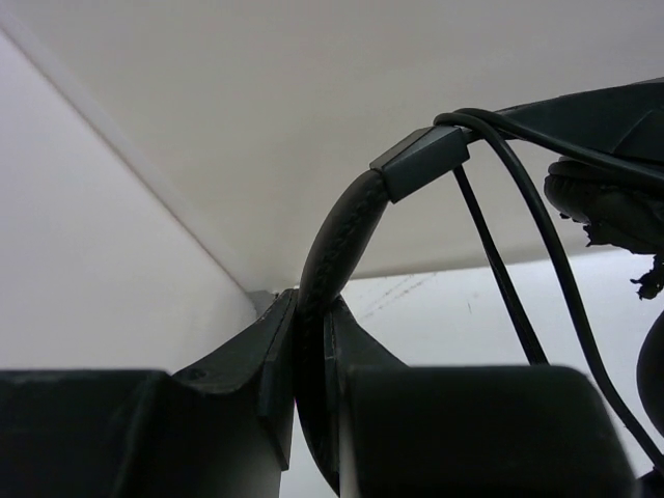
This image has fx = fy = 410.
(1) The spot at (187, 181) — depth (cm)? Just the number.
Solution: 54.6
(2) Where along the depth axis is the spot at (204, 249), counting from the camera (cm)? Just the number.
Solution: 66.8
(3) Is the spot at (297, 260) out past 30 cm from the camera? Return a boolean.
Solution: true
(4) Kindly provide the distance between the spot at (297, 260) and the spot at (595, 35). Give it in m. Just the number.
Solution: 0.465
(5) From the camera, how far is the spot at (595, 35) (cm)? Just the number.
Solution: 34.4
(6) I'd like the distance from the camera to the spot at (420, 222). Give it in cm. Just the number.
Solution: 55.2
